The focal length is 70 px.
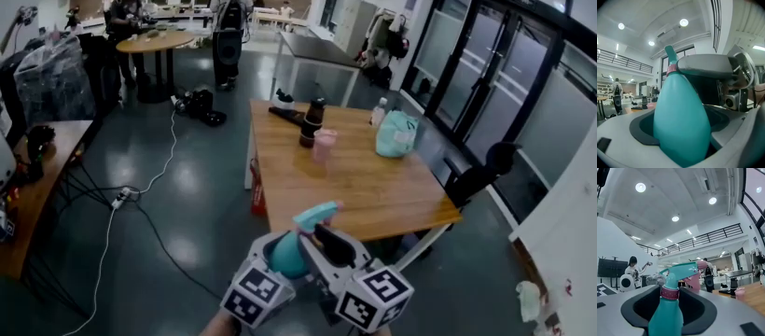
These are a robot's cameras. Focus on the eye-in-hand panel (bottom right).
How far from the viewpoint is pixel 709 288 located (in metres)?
2.178

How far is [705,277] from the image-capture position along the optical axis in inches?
89.21

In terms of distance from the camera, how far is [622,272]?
5.595 feet

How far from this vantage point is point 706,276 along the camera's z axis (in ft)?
7.368
